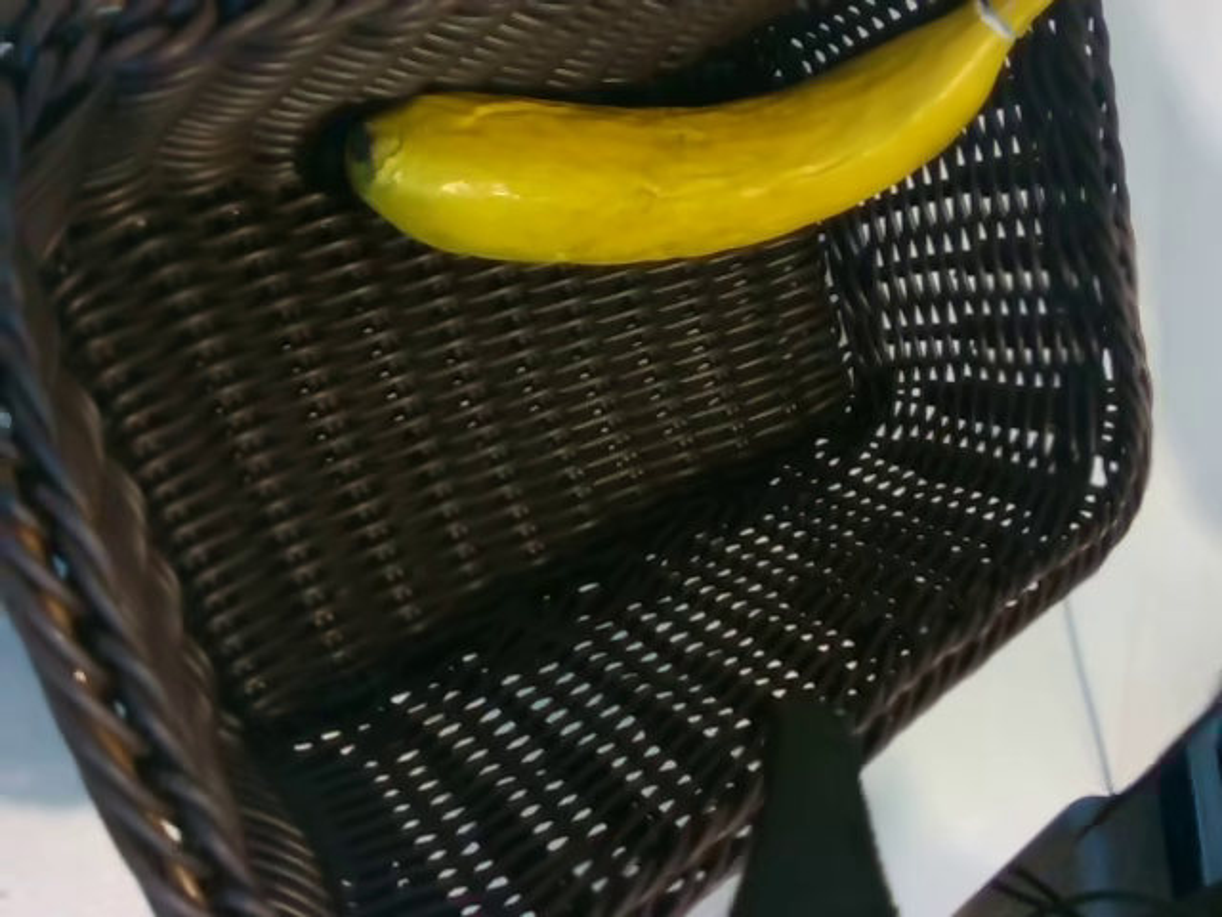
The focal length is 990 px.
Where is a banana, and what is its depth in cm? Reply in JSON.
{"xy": [489, 176], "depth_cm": 18.6}
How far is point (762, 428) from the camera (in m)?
0.256
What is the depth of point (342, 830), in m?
0.181
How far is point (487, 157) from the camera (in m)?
0.185
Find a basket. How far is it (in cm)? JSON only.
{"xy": [426, 568], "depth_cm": 21.3}
